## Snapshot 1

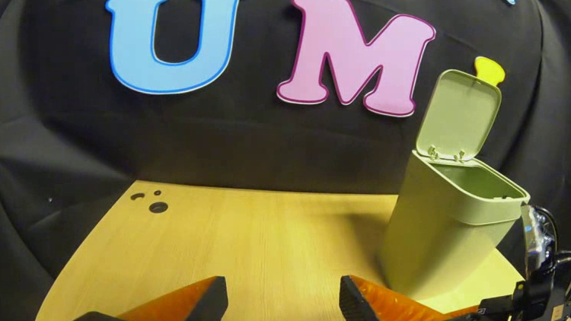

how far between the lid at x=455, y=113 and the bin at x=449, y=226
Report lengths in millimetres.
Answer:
244
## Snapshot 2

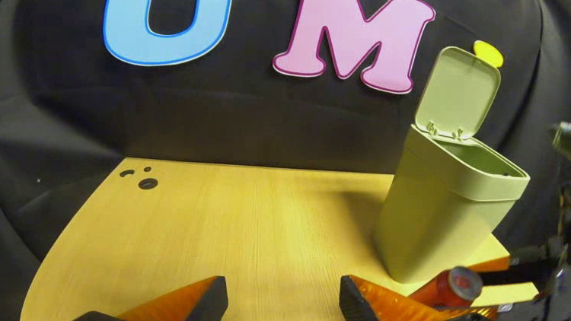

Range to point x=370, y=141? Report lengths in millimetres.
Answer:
634
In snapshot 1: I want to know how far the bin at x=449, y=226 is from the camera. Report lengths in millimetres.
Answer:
279
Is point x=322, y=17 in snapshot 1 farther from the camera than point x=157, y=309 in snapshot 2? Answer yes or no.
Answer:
Yes.
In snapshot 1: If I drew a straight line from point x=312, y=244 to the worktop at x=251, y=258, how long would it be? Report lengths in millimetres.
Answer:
145
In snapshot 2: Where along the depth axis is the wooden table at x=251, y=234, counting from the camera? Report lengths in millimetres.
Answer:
456
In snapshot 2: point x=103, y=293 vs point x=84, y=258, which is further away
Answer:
point x=84, y=258
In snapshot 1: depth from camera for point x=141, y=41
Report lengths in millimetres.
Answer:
385
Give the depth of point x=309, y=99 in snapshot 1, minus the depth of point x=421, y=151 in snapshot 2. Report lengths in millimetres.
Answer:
166
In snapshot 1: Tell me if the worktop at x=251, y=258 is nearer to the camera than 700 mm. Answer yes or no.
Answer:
Yes.
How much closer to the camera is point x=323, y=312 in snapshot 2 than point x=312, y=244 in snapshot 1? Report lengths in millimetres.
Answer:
210
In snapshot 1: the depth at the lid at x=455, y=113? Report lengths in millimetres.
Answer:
372
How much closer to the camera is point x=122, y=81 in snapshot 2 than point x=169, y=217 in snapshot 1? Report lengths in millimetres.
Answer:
96
